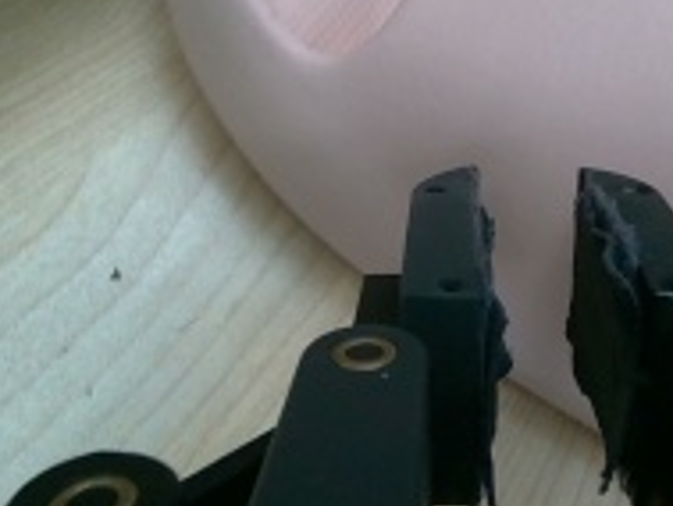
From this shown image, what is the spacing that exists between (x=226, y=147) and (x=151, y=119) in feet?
0.05

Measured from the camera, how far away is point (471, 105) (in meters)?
0.12

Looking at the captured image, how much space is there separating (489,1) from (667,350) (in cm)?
7.4

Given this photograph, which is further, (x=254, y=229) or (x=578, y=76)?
(x=254, y=229)

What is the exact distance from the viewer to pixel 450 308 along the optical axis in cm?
7.7

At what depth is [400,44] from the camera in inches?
5.10

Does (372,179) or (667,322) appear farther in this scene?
(372,179)

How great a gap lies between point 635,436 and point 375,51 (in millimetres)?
79

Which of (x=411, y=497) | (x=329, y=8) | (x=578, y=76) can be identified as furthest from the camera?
(x=329, y=8)

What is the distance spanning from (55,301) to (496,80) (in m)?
0.09

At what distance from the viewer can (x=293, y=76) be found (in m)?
0.14

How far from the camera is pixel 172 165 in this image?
6.32 inches

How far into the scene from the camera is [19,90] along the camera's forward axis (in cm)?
16.0

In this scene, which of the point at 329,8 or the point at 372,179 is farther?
the point at 329,8

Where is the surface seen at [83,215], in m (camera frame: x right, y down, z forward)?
(-0.047, -0.007, 0.155)

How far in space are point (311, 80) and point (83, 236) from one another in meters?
0.05

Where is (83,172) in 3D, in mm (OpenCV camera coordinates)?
(-48, -16, 157)

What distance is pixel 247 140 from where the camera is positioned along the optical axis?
0.15m

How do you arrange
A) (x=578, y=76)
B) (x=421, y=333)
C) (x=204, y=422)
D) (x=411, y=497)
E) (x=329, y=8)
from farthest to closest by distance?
(x=329, y=8)
(x=204, y=422)
(x=578, y=76)
(x=421, y=333)
(x=411, y=497)

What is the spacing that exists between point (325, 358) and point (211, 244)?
0.09m

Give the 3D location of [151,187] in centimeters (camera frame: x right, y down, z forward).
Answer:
(-3.6, -1.3, 15.8)

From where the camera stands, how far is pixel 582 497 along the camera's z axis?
0.15 m

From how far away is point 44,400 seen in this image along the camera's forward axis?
0.14 meters
